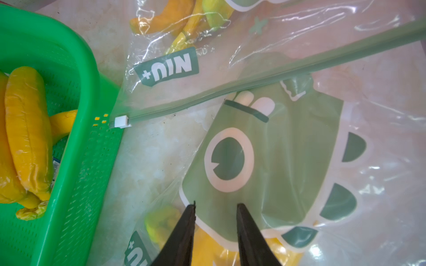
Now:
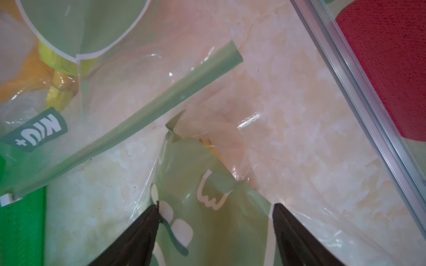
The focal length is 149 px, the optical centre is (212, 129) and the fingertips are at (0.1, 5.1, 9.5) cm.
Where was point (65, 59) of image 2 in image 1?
[228, 6]
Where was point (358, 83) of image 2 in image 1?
out of view
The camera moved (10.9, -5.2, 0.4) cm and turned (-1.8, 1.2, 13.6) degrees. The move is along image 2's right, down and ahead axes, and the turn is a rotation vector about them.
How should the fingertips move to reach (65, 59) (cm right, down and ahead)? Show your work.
Match in image 1: (228, 6)
Lens distortion: small
With the camera's turn undone = (228, 6) rotated by (1.8, -1.2, -13.6) degrees = (195, -2)
Parallax in x = 195 − 65 = 130 px
Pixels from centre = 195 − 212 = -17 px
Depth = (focal length × move right − pixels from centre × move ahead) / parallax = (149 × 10.9 − (-17) × 0.4) / 130 = (1624.1 − (-6.8)) / 130 = 1630.9 / 130 = 12.5 cm
Right of the camera ≈ -12.4 cm
Down from the camera ≈ -5.5 cm
From the fingertips = (right, down, depth) − fingertips = (-12.4, -5.5, 12.5) − (0.1, 5.1, 9.5) = (-12.5, -10.6, 3.0) cm
Between the fingers? no
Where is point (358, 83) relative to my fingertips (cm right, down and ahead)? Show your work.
Match in image 1: out of view, so can't triangulate
Depth by eye ≈ 17.2 cm
Right of the camera ≈ 16.9 cm
Down from the camera ≈ -5.0 cm
From the fingertips = (right, down, depth) − fingertips = (16.9, -5.0, 17.2) − (0.1, 5.1, 9.5) = (16.8, -10.1, 7.7) cm
Between the fingers? no
